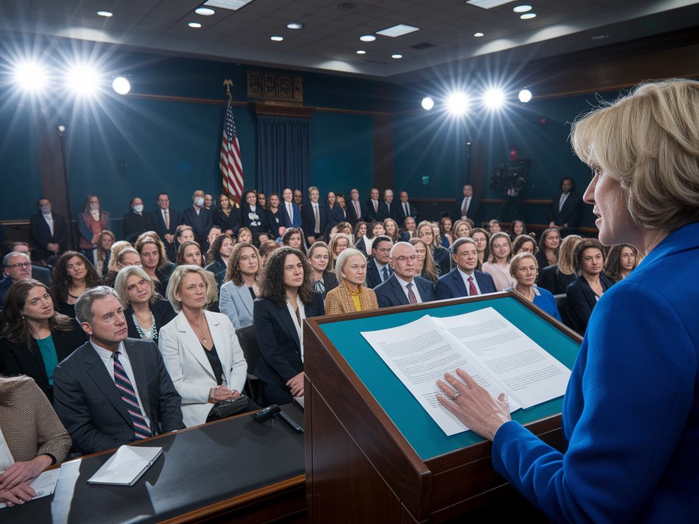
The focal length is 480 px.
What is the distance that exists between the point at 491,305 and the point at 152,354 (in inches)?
69.1

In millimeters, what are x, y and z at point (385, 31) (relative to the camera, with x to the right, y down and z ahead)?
(555, -3563, 7444)

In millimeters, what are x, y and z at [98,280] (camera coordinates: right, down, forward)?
(-2036, 152, 3862)

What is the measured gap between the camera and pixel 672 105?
0.67 m

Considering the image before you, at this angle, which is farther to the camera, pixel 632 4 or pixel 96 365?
pixel 632 4

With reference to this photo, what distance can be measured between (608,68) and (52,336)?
8668mm

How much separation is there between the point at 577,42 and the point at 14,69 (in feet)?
28.4

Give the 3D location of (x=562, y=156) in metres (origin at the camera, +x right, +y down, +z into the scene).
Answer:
(3.89, -1.93, 8.84)

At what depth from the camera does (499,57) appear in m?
8.43

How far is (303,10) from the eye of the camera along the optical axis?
6370 mm

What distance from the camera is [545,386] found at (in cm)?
102

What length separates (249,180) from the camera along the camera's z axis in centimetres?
967

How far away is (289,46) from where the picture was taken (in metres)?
8.26

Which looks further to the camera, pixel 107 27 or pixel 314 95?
pixel 314 95

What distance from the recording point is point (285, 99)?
9785 mm

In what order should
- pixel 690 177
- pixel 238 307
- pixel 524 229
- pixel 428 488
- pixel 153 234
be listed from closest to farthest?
pixel 690 177 → pixel 428 488 → pixel 238 307 → pixel 153 234 → pixel 524 229

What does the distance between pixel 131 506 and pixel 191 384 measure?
1221mm

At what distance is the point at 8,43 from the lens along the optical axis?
277 inches

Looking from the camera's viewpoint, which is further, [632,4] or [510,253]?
[632,4]

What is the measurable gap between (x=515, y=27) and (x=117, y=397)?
7.46m

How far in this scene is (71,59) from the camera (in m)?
7.54

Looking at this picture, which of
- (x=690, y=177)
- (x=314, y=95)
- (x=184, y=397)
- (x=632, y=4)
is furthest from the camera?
(x=314, y=95)

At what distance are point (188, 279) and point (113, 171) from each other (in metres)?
6.37
